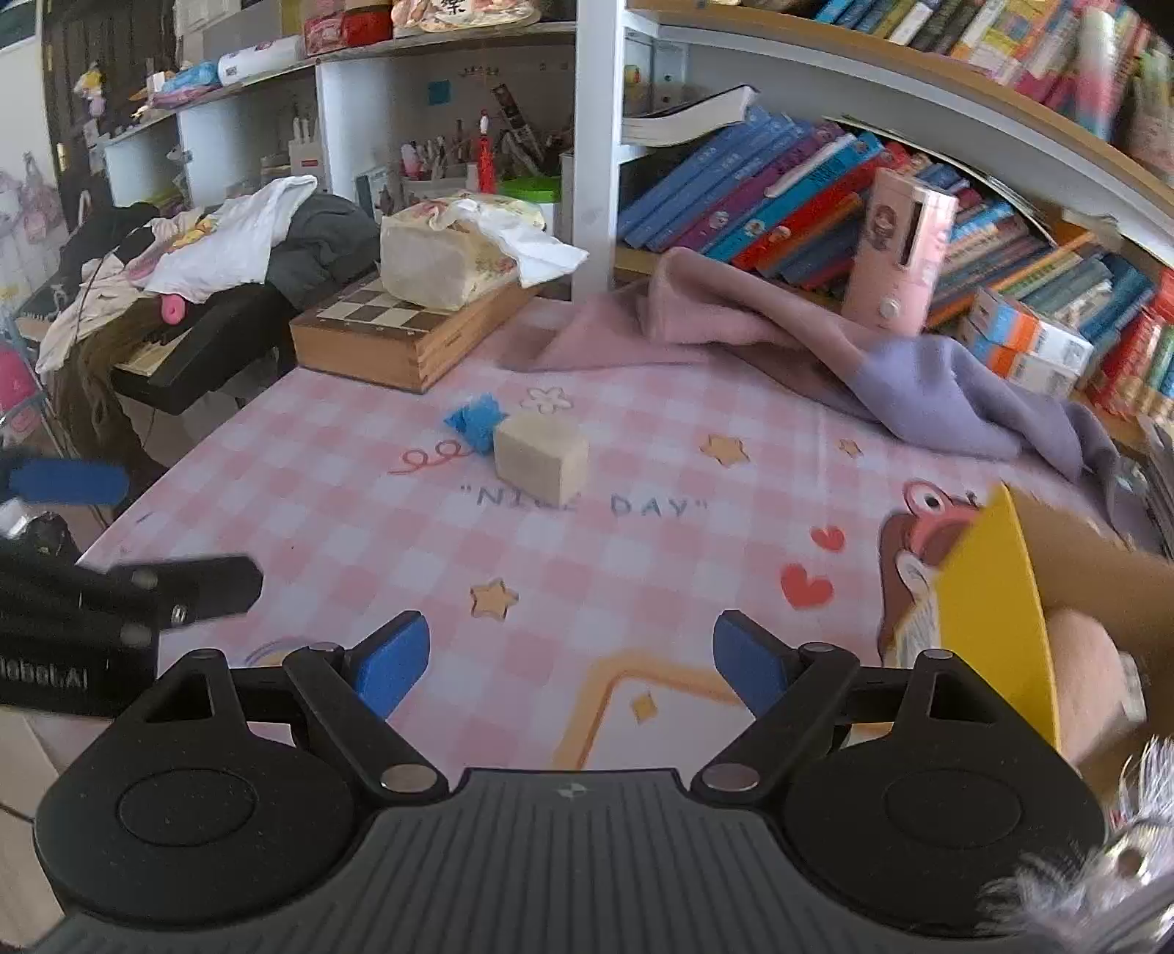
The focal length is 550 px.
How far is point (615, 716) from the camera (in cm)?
24.1
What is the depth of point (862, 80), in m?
0.455
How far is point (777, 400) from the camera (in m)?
0.440
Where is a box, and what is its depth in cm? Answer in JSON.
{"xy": [368, 336], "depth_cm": 40.8}
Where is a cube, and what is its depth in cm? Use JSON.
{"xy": [540, 452], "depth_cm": 32.0}
